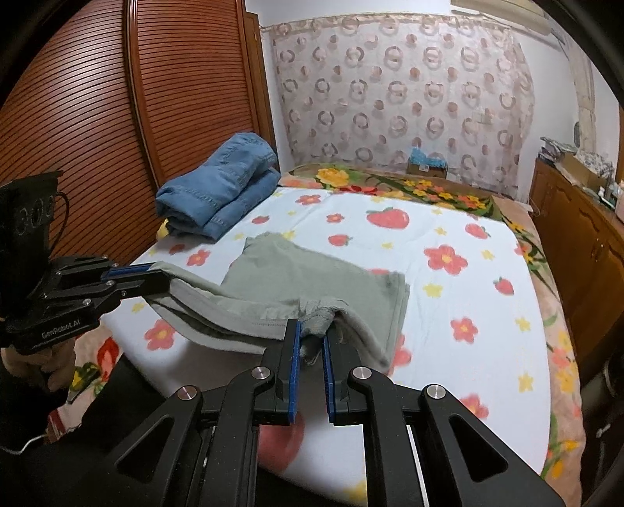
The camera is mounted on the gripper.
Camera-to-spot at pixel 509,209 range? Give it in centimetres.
The camera is 99.0 cm from the spot at pixel 509,209.

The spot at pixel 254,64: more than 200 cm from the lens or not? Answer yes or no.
No.

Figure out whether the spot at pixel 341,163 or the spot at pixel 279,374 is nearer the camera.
Should be the spot at pixel 279,374.

